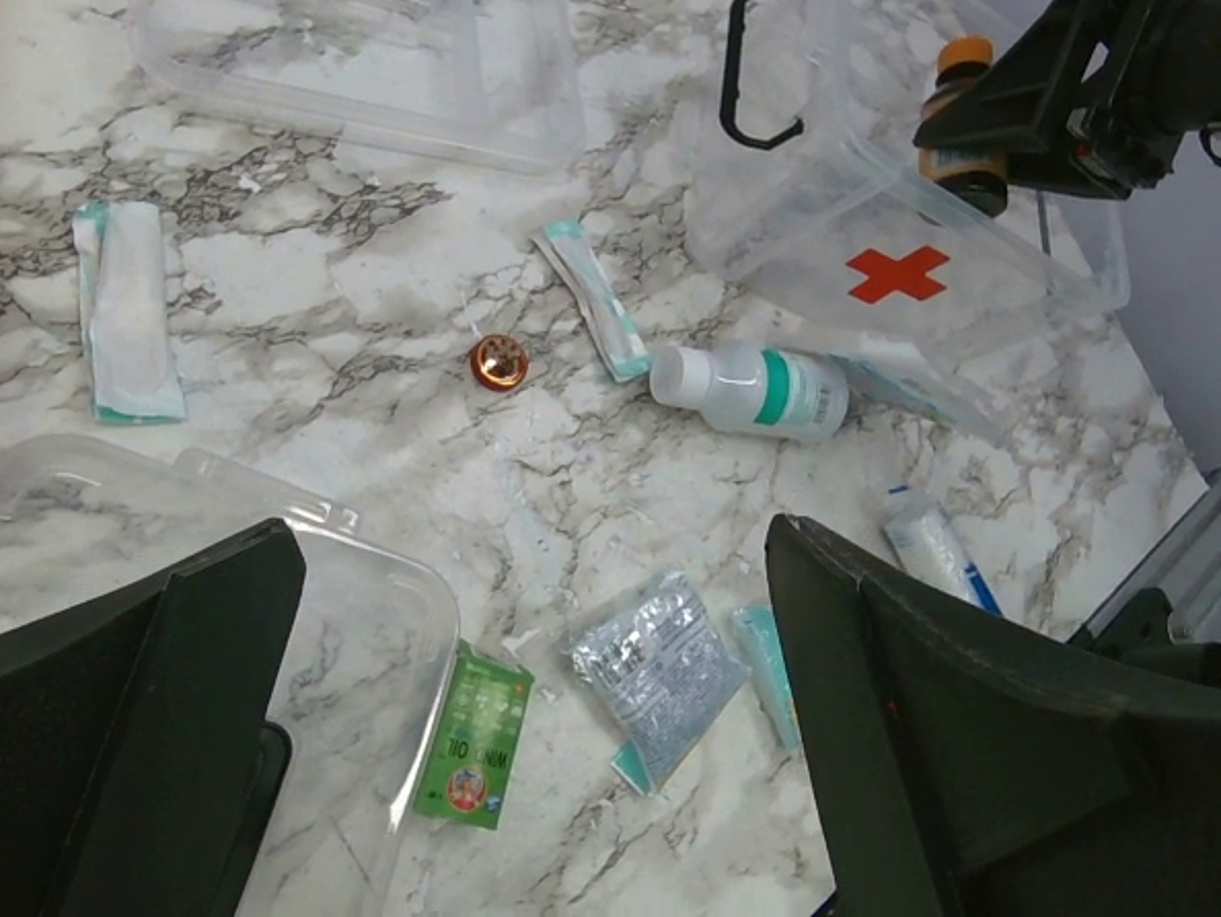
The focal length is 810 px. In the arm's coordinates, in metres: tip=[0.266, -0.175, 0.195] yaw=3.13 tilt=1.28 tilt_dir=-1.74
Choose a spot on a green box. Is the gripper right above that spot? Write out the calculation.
Green box: at (469, 763)
Spot straight below the gripper: (325, 642)
Offset right in the picture ≈ 0.051 m
Offset up in the picture ≈ -0.042 m
Picture right, in the arm's axes = (cos(yaw), sin(yaw)) = (cos(3.13), sin(3.13)) = (-1.000, 0.012)
Picture up, in the arm's axes = (-sin(yaw), cos(yaw)) = (-0.012, -1.000)
Move = offset right * picture right + offset up * picture up = 0.051 * (-1.000, 0.012) + (-0.042) * (-0.012, -1.000) = (-0.050, 0.043) m
Goal = tip + move = (0.266, -0.175) + (-0.050, 0.043) = (0.216, -0.132) m
Distance to move = sqrt((-0.050)^2 + 0.043^2) = 0.066 m
Lined up (within 0.02 m)? 0.066 >= 0.02, so no
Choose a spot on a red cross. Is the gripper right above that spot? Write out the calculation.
Red cross: at (889, 274)
Spot straight below the gripper: (325, 642)
Offset right in the picture ≈ 0.267 m
Offset up in the picture ≈ 0.200 m
Picture right, in the arm's axes = (cos(yaw), sin(yaw)) = (cos(3.13), sin(3.13)) = (-1.000, 0.012)
Picture up, in the arm's axes = (-sin(yaw), cos(yaw)) = (-0.012, -1.000)
Move = offset right * picture right + offset up * picture up = 0.267 * (-1.000, 0.012) + 0.200 * (-0.012, -1.000) = (-0.269, -0.197) m
Goal = tip + move = (0.266, -0.175) + (-0.269, -0.197) = (-0.003, -0.372) m
Distance to move = sqrt((-0.269)^2 + (-0.197)^2) = 0.333 m
Lined up (within 0.02 m)? 0.333 >= 0.02, so no
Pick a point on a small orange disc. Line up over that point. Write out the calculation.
Small orange disc: at (496, 360)
Spot straight below the gripper: (325, 642)
Offset right in the picture ≈ 0.062 m
Offset up in the picture ≈ 0.127 m
Picture right, in the arm's axes = (cos(yaw), sin(yaw)) = (cos(3.13), sin(3.13)) = (-1.000, 0.012)
Picture up, in the arm's axes = (-sin(yaw), cos(yaw)) = (-0.012, -1.000)
Move = offset right * picture right + offset up * picture up = 0.062 * (-1.000, 0.012) + 0.127 * (-0.012, -1.000) = (-0.064, -0.126) m
Goal = tip + move = (0.266, -0.175) + (-0.064, -0.126) = (0.202, -0.301) m
Distance to move = sqrt((-0.064)^2 + (-0.126)^2) = 0.141 m
Already lined up (within 0.02 m)? 0.141 >= 0.02, so no
